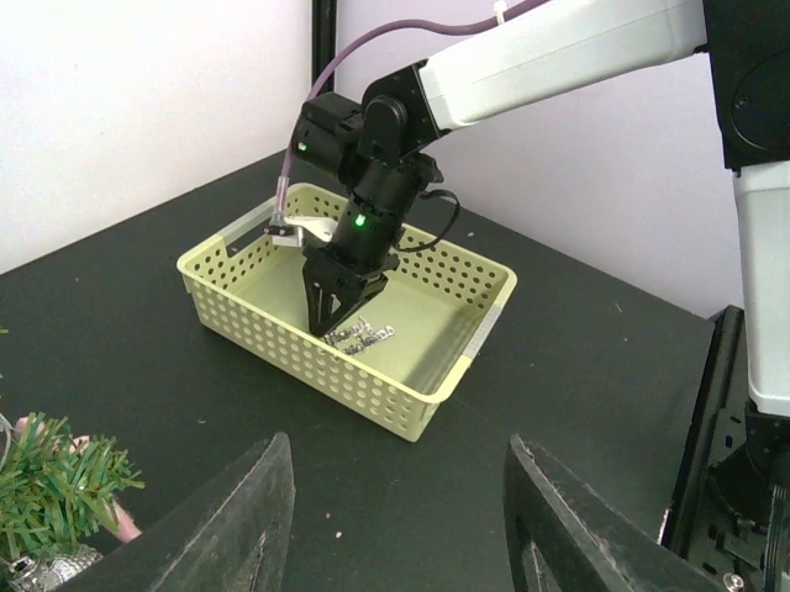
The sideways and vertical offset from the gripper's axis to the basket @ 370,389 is 2.7 centimeters left and 18.1 centimeters down.
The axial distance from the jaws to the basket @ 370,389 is 27.3 centimeters.
